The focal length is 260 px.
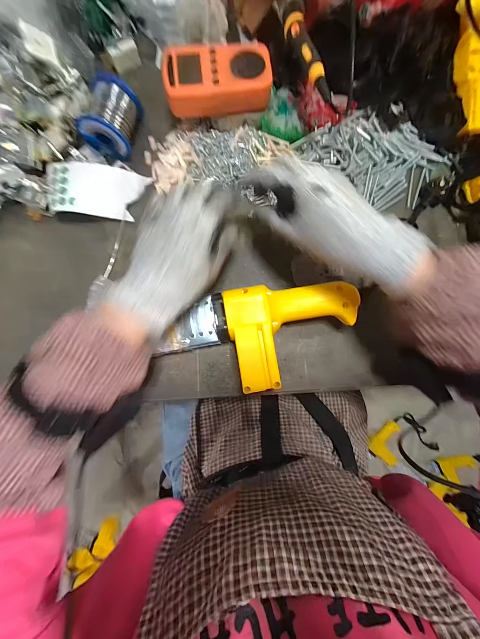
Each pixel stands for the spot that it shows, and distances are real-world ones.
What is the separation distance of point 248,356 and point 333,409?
0.966ft

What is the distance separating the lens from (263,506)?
266 millimetres

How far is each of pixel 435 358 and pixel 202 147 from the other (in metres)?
0.38

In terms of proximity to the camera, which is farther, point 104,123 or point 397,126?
point 397,126

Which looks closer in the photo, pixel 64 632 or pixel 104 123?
pixel 64 632

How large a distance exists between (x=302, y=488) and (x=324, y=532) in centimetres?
6.7

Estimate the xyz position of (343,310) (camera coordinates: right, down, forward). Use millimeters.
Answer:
(118, -10, 301)

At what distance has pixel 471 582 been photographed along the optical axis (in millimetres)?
197

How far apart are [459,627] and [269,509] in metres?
0.14

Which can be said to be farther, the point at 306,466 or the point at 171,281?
the point at 306,466

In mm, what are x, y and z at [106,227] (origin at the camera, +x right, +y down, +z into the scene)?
(-177, -121, 350)

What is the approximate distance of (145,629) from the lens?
20.1 cm

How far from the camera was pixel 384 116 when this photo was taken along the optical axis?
370mm

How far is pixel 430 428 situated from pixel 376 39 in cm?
119.4

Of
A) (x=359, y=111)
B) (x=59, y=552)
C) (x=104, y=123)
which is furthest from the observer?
(x=359, y=111)

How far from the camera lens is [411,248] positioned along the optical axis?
20.7 cm

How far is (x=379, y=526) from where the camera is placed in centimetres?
24.0

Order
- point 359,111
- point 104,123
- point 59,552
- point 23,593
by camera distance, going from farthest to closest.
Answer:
1. point 359,111
2. point 104,123
3. point 59,552
4. point 23,593

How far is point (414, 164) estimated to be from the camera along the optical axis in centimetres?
37.1

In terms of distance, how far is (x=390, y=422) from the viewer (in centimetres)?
101.8

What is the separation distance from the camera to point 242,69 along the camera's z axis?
314 millimetres

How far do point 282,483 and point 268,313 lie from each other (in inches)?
7.85

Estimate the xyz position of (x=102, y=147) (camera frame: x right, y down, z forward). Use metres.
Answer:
(-0.181, -0.226, 0.347)
